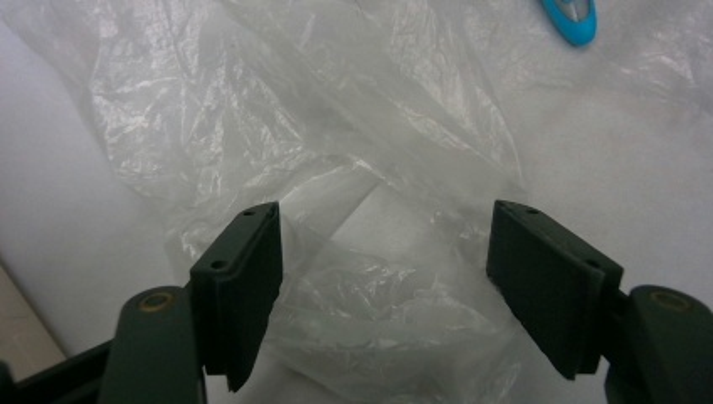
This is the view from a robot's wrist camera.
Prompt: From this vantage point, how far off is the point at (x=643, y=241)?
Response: 109 mm

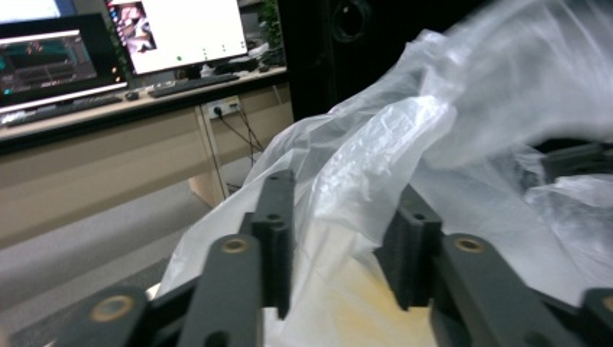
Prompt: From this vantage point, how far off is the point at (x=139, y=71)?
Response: 1554 mm

